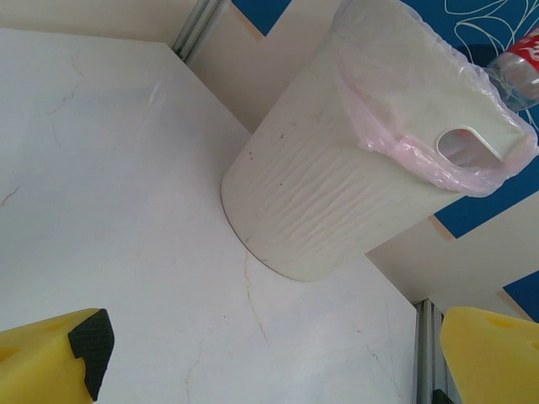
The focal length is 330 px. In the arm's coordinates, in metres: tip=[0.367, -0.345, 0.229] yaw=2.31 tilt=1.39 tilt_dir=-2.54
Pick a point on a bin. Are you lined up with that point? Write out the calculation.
Bin: pixel (337, 185)
Spot straight below the gripper: below the picture
Error right in the picture: about 0.121 m
Error up in the picture: about 0.224 m
Picture right, in the arm's axes = (cos(yaw), sin(yaw)) = (cos(2.31), sin(2.31)) = (-0.674, 0.739)
Picture up, in the arm's axes = (-sin(yaw), cos(yaw)) = (-0.739, -0.674)
Move = error right * picture right + error up * picture up = 0.121 * (-0.674, 0.739) + 0.224 * (-0.739, -0.674) = (-0.247, -0.062) m
Goal = tip + move = (0.367, -0.345) + (-0.247, -0.062) = (0.120, -0.407) m
Distance to move = sqrt((-0.247)^2 + (-0.062)^2) = 0.255 m
Lined up (within 0.02 m)? 0.255 >= 0.02, so no
